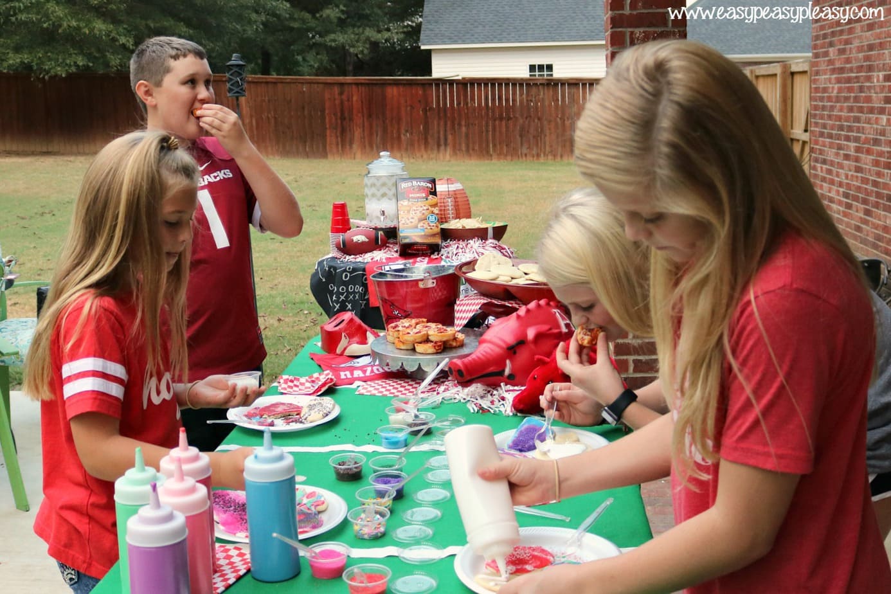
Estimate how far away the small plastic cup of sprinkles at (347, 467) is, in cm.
207.6
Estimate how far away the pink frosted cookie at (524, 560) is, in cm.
165.0
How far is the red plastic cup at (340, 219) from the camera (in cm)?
467.6
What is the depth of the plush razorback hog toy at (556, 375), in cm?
253.3
